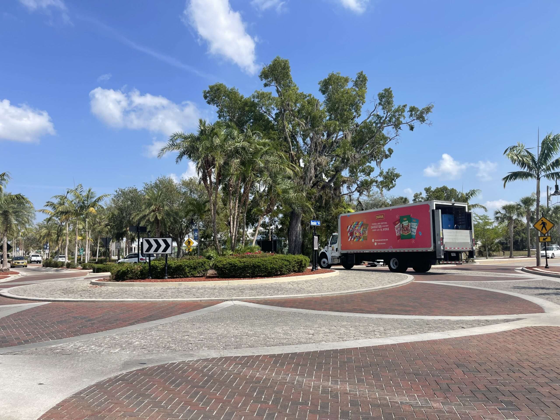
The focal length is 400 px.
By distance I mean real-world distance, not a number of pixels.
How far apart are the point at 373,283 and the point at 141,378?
40.4 feet

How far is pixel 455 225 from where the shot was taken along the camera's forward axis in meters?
21.9

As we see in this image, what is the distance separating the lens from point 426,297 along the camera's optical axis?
1239 centimetres

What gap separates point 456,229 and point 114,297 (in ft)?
57.3

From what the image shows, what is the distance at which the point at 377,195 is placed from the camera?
65750 millimetres

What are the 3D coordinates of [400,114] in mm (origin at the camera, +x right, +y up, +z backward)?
(10041, 7957, -33656)

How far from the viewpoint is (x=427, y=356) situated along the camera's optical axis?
5914 millimetres

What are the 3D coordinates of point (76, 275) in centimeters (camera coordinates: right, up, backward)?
(-1487, -477, -2944)

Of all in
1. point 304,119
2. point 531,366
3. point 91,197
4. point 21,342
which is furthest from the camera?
point 91,197

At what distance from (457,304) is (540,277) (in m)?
11.5

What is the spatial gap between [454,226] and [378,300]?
12.0 meters

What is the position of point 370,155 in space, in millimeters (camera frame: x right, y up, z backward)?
(7806, 4661, -34688)

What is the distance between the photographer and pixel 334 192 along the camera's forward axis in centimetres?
3534

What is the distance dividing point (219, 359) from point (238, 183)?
51.7ft

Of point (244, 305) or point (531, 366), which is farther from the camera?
point (244, 305)

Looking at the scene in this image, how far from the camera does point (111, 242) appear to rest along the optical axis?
56062 mm

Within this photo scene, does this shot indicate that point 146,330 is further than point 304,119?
No

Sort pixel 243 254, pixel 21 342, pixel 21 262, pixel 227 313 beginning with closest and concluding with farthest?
pixel 21 342, pixel 227 313, pixel 243 254, pixel 21 262

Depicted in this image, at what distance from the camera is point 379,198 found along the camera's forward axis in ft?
209

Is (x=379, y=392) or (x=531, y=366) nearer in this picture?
(x=379, y=392)

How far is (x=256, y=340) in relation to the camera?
704cm

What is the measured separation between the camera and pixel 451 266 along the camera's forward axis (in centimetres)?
3089

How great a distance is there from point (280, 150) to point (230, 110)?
6724 millimetres
